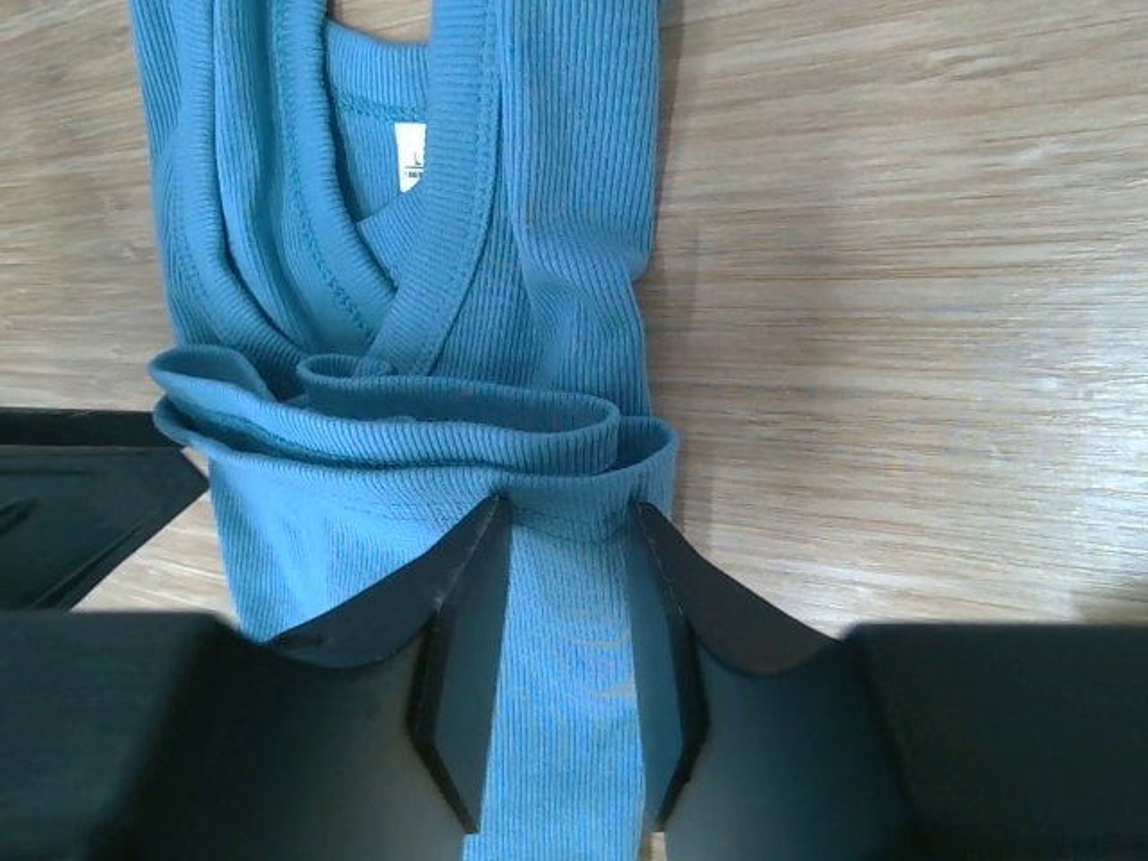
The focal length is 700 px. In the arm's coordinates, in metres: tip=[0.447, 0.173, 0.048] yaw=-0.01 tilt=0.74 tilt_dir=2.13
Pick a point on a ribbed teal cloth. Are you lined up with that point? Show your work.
Ribbed teal cloth: at (391, 357)
Going straight down, the gripper lands at: (563, 514)
Offset right in the image ≈ -0.053 m
Offset up in the image ≈ 0.027 m
Image right, in the arm's axes = (cos(yaw), sin(yaw)) = (cos(-0.01), sin(-0.01)) = (1.000, -0.010)
Image up, in the arm's axes = (-sin(yaw), cos(yaw)) = (0.010, 1.000)
Move = offset right × image right + offset up × image up = -0.053 × (1.000, -0.010) + 0.027 × (0.010, 1.000) = (-0.053, 0.028) m
New position = tip + move = (0.447, 0.173) + (-0.053, 0.028) = (0.394, 0.201) m
Length of the move = √((-0.053)² + 0.028²) = 0.060 m
Lined up (within 0.02 m)? 0.060 ≥ 0.02, so no
